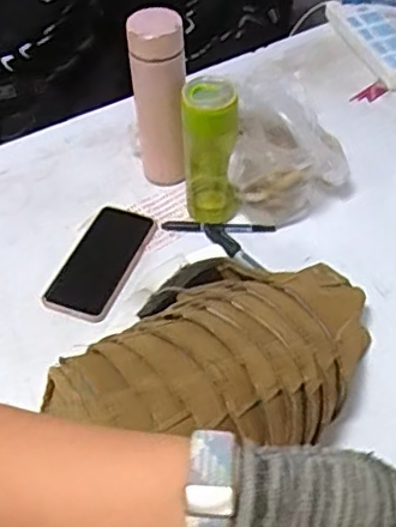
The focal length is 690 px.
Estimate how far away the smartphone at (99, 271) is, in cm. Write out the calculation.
Edge pixels: (130, 211), (69, 314)
Real span across the line of sight ~ 14.6 cm
Span in pixels = sqrt((130 - 69)**2 + (314 - 211)**2) = 120 px
Distance from the camera = focal length * real span / span in pixels = 690 * 14.6 / 120 = 84.0 cm
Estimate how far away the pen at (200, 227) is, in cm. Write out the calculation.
Edge pixels: (160, 226), (277, 228)
Real span across the line of sight ~ 14.8 cm
Span in pixels = sqrt((277 - 160)**2 + (228 - 226)**2) = 117 px
Distance from the camera = focal length * real span / span in pixels = 690 * 14.8 / 117 = 87.3 cm
